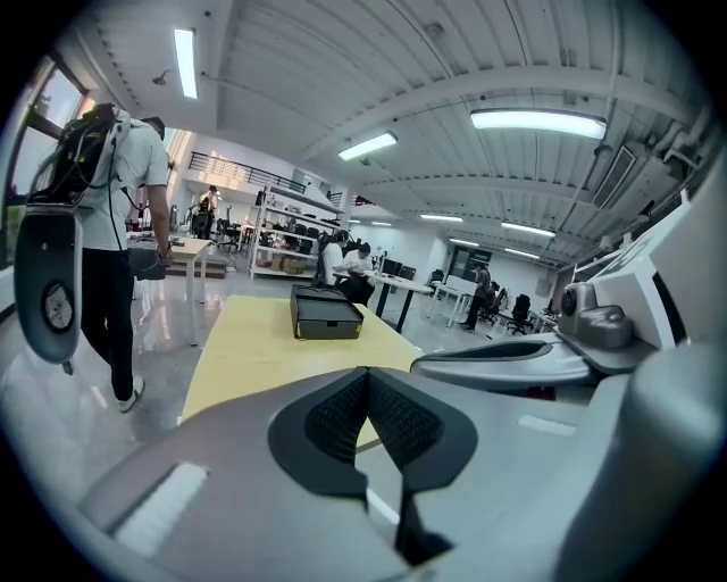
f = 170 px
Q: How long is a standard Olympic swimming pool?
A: 50 metres
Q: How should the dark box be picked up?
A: Grip opposite sides, lift it level
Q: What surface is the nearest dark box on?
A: A yellow tabletop
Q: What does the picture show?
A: A fisheye view past a robot gripper shows a dark box on a yellow tabletop in a large workshop where several people are working.
Q: Depth to the box seen at 325,312, please. Measure in meters.
A: 0.90 metres
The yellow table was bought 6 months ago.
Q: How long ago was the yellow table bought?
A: 6 months ago
